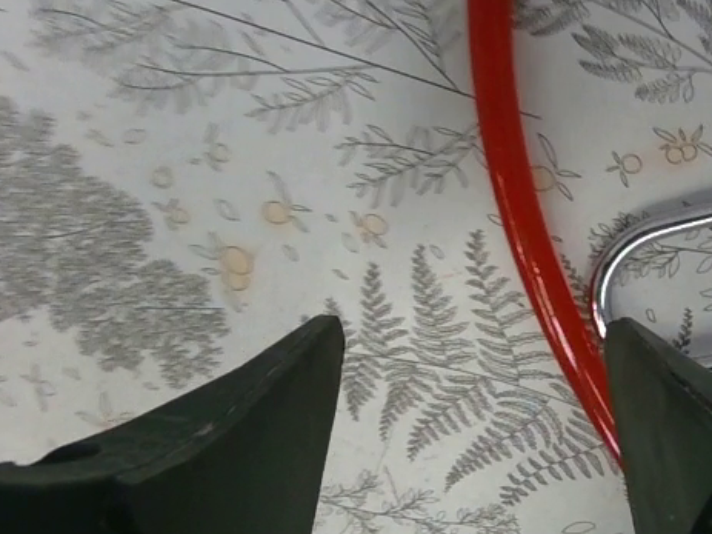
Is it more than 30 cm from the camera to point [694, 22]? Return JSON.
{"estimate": false}
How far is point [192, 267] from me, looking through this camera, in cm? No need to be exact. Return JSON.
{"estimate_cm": 25}
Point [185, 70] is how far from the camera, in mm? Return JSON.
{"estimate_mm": 221}
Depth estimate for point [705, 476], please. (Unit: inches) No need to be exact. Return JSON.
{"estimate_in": 3}
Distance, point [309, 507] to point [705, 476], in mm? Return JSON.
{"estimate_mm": 71}
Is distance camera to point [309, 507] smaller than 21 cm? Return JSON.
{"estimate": true}
